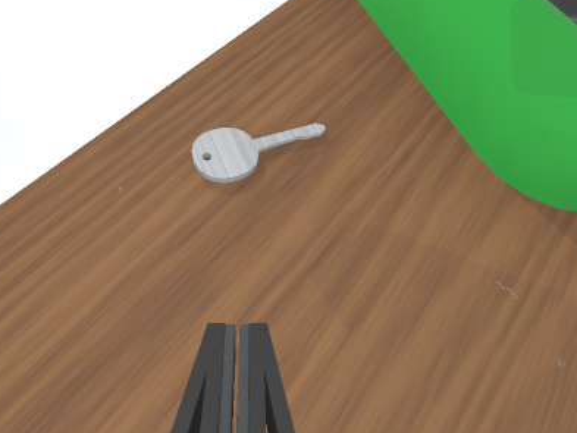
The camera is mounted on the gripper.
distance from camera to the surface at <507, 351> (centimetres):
14
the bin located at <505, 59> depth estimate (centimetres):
16
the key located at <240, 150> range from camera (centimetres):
17
